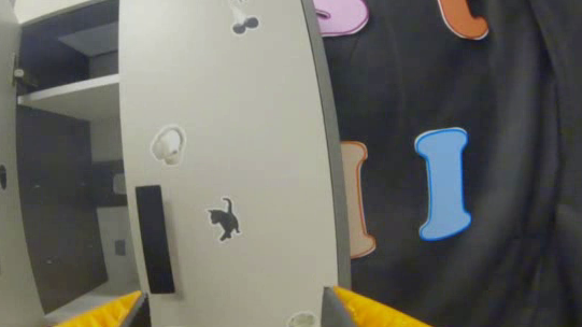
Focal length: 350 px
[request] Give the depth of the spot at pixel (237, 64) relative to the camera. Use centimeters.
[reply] 41.6 cm
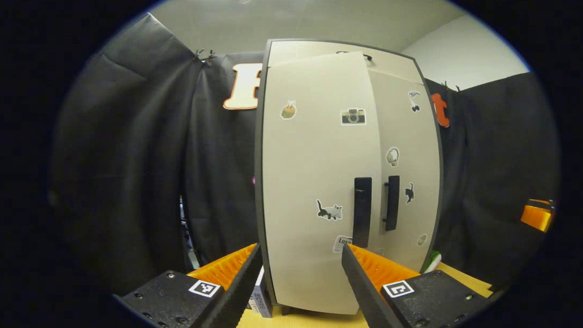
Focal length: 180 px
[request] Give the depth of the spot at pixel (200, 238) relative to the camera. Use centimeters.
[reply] 64.2 cm
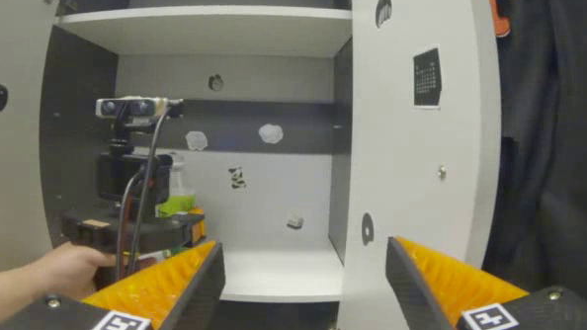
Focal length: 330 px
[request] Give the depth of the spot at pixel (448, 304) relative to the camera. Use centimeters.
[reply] 9.1 cm
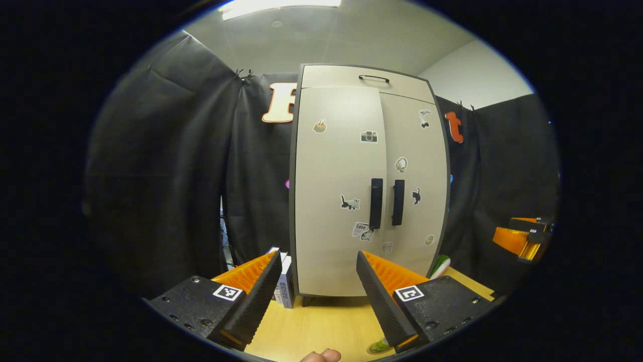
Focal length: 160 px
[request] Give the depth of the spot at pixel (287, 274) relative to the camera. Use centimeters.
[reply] 45.3 cm
